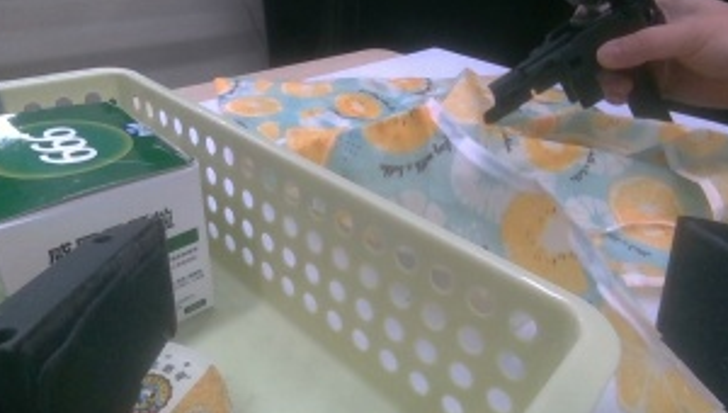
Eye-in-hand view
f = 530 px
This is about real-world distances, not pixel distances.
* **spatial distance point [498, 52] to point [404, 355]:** 0.955 m
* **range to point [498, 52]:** 1.042 m
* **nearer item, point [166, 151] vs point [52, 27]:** Point [166, 151]
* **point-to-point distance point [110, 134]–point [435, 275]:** 0.150 m
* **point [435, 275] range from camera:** 0.173 m
